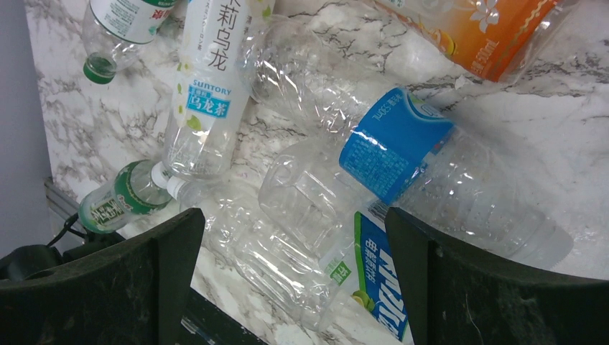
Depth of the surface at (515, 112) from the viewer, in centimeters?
18.1 centimeters
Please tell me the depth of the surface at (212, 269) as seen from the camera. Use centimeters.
39.0 centimeters
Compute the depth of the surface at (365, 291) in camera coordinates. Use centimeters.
18.9 centimeters
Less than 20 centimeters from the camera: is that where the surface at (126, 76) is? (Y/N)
N
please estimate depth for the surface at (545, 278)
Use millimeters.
64 millimeters
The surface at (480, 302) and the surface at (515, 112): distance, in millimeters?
152 millimeters
